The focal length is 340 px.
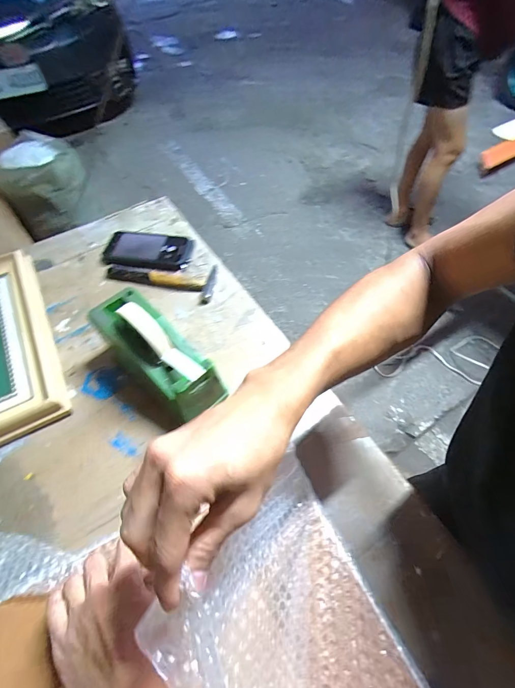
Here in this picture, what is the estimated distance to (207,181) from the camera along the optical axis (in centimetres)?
223.7

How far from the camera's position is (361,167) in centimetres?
230.8

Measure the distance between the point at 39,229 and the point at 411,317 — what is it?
1.52m

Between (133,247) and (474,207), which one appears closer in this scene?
(133,247)

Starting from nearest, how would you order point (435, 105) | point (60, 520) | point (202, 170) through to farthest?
point (60, 520) < point (435, 105) < point (202, 170)

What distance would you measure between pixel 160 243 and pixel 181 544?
59.7 centimetres

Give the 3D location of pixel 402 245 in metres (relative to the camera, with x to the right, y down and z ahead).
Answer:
(0.806, -0.546, 1.864)

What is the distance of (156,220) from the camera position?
723 mm

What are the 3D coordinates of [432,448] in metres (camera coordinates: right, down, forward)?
(0.639, 0.380, 1.229)

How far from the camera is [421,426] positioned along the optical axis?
1291 millimetres

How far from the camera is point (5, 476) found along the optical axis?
1.421 feet

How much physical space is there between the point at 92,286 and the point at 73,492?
1.193 ft

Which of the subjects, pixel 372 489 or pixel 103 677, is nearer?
pixel 103 677

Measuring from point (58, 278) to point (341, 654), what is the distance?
27.22 inches

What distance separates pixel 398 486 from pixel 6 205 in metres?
1.51

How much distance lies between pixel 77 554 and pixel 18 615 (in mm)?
66

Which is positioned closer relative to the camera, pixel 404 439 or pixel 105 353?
pixel 105 353

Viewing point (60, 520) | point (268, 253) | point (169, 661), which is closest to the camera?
point (169, 661)

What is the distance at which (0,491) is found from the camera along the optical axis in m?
0.42

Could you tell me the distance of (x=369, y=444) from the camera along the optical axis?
0.44m

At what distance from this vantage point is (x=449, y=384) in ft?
4.48

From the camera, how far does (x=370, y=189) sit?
7.061 feet

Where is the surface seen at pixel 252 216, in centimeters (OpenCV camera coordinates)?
(-2.9, -76.5, 202.5)
